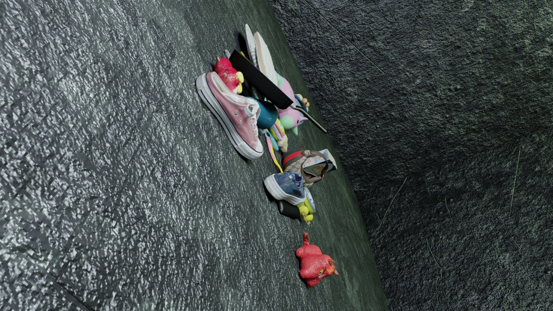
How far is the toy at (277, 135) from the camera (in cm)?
127.0
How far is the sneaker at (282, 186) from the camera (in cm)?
105.9
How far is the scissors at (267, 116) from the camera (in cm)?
116.3
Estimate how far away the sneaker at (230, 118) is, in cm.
85.1
